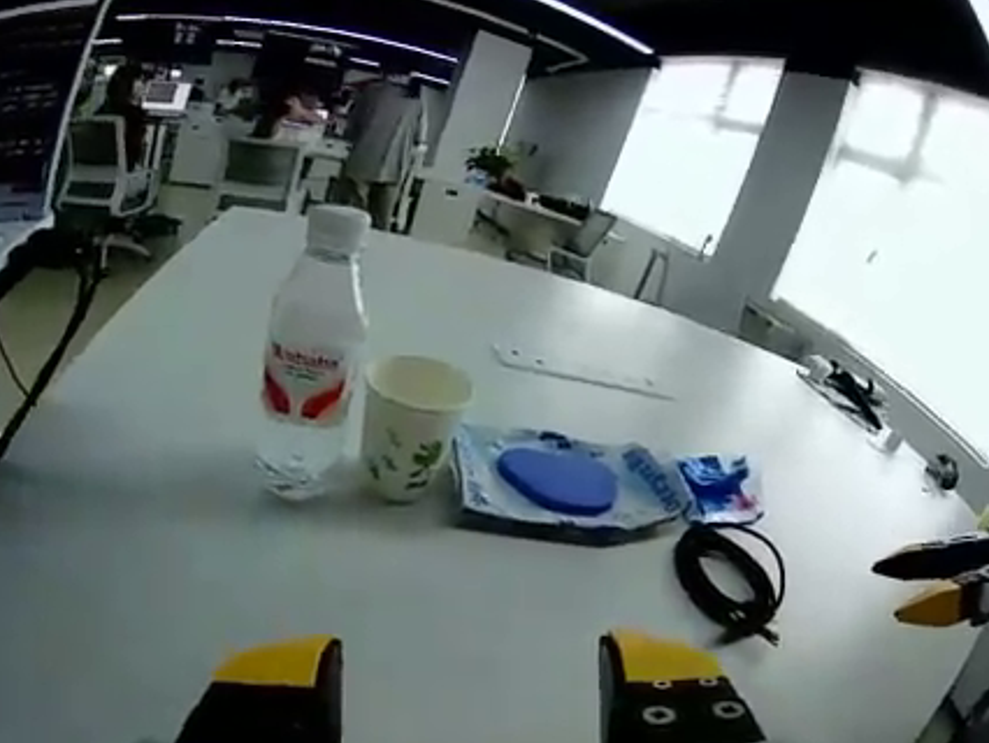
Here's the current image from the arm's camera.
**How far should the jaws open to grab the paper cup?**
5.4 cm or so.

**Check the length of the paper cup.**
I'd guess 9.5 cm.

